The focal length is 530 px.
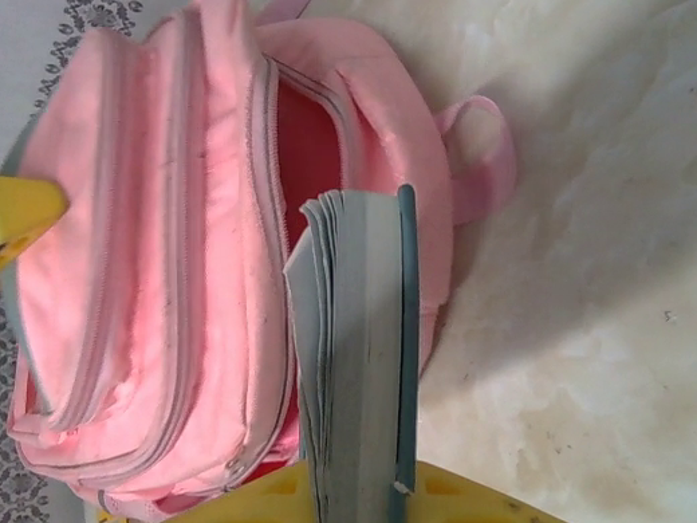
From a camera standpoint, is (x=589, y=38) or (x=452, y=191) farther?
(x=452, y=191)

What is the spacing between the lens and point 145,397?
0.822 ft

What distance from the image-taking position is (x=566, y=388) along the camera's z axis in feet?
0.763

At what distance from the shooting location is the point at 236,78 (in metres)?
0.239

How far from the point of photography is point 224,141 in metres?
0.243

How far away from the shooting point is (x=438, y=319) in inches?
11.47

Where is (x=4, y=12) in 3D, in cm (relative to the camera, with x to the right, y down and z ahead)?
(-36.0, -26.0, 56.9)

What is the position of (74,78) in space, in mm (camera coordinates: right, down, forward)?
(-136, -91, 268)

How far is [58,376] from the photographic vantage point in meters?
0.250

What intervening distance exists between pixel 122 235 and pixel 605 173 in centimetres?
22.2

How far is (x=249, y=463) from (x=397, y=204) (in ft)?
0.630

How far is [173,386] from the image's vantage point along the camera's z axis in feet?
0.781

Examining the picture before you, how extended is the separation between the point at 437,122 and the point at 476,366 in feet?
0.457

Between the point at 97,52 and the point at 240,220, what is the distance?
0.378ft

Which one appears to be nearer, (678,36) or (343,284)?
(343,284)

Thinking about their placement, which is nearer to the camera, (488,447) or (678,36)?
(678,36)

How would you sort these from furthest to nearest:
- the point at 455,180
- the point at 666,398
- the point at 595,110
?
the point at 455,180 > the point at 595,110 > the point at 666,398

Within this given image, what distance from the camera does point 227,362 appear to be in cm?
23.5

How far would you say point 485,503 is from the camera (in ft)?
0.236

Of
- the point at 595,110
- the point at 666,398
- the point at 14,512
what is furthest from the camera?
the point at 14,512

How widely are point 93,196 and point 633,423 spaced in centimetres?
25.8

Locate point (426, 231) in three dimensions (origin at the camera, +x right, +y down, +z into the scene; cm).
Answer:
(4.0, -1.5, 26.7)

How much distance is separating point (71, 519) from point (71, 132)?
743 mm
